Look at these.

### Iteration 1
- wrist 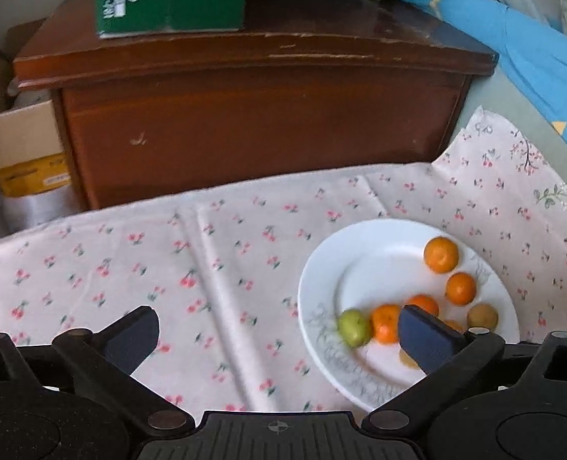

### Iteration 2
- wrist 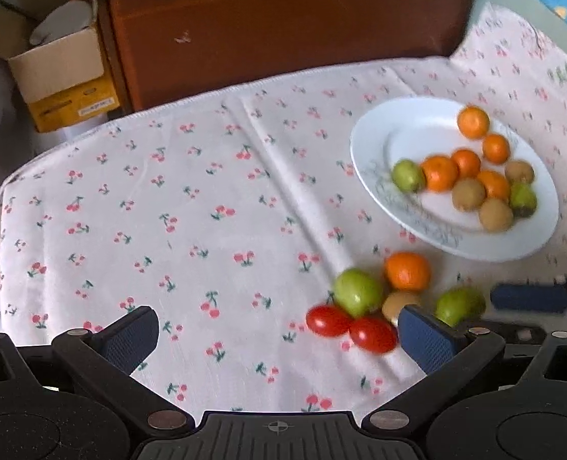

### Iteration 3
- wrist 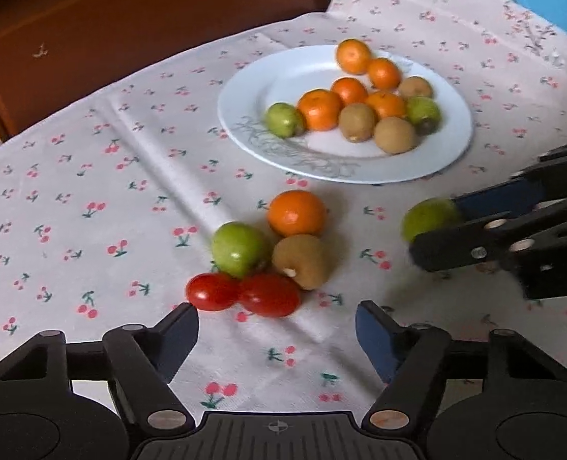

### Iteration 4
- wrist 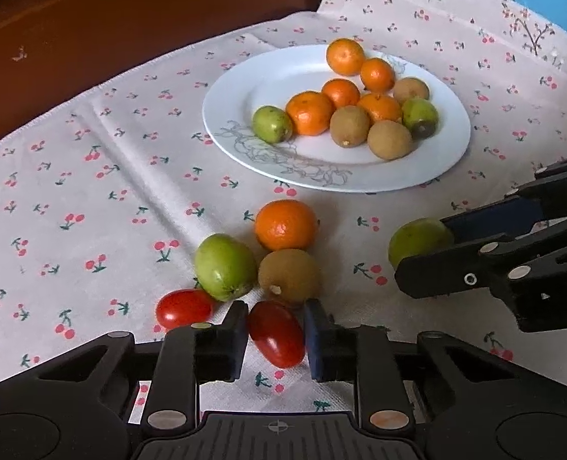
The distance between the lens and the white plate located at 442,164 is 230 mm.
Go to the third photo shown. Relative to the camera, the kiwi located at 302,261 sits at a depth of 185 mm.
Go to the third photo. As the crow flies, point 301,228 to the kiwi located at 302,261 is 22 mm.
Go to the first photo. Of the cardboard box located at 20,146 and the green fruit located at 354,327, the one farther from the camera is the cardboard box.
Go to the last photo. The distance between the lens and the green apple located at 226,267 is 171 mm.
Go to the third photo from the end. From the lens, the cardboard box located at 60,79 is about 404 mm away.
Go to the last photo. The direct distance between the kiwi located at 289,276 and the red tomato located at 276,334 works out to 32 mm.
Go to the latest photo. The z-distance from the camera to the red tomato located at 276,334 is 145 mm.
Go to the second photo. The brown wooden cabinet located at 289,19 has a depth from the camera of 350 mm.
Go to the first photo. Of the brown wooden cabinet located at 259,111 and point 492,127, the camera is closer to the brown wooden cabinet located at 259,111.
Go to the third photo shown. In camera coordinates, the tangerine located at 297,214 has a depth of 200 mm.
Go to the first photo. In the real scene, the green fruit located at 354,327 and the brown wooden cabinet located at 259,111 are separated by 210 mm, point to point.
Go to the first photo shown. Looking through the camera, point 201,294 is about 304 mm away.
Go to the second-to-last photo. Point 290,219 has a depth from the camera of 200 mm.
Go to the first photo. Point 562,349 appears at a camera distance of 73 mm.
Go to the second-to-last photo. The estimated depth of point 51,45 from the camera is 278 mm.
